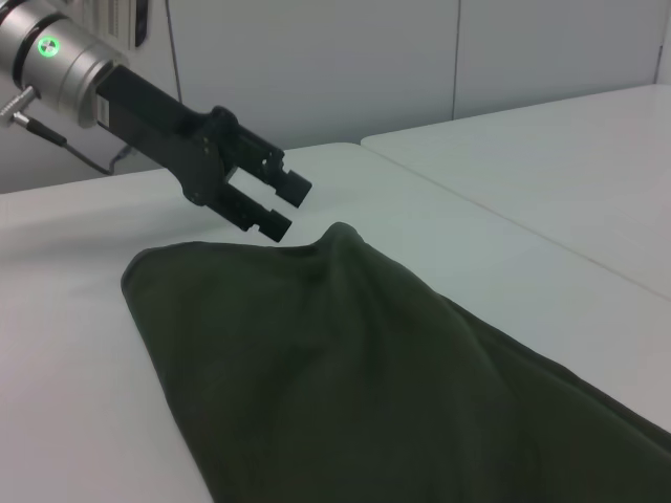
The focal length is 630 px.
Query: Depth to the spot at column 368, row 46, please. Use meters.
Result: 0.854m
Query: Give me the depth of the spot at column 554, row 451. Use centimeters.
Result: 32.3cm
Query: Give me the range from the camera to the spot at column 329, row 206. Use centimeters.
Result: 63.8cm
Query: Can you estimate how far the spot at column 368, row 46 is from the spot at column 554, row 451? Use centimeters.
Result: 65.5cm
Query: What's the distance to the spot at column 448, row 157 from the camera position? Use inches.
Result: 30.2in
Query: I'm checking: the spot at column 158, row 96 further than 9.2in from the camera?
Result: yes
